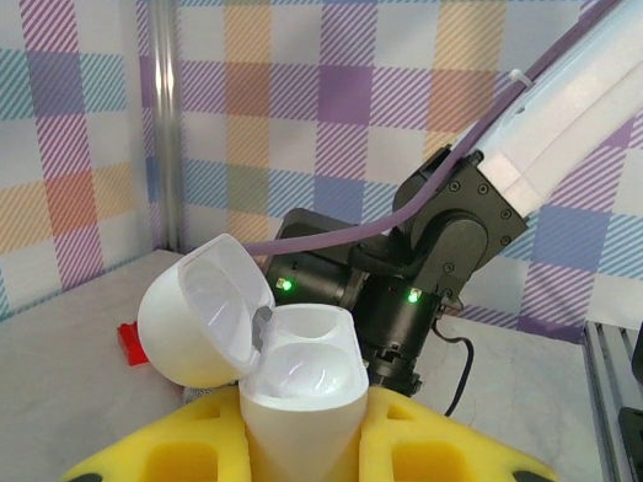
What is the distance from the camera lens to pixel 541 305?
2.411 feet

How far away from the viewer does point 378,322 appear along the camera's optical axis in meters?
0.33

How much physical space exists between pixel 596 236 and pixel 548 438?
327 millimetres

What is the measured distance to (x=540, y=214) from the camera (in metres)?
0.70

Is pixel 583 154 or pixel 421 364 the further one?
pixel 421 364

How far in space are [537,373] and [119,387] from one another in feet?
1.57

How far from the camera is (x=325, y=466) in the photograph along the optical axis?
0.07m

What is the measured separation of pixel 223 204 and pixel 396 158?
34.2 centimetres

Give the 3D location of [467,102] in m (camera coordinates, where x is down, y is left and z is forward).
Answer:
(-0.198, -0.209, 0.696)

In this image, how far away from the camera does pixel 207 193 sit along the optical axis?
35.91 inches

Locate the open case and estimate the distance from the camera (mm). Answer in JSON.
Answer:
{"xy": [299, 373], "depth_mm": 79}

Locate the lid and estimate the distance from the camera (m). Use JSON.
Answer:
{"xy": [201, 311], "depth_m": 0.074}

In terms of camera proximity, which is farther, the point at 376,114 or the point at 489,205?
the point at 376,114

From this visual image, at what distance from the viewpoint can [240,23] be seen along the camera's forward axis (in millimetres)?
789

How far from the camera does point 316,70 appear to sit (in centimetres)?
76.5

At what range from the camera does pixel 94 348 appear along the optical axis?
574 mm

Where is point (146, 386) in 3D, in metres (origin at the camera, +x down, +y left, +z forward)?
(0.157, 0.189, 0.513)

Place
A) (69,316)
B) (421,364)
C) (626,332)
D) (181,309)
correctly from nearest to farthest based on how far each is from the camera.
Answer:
(181,309)
(421,364)
(69,316)
(626,332)

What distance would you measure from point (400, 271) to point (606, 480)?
0.31 meters
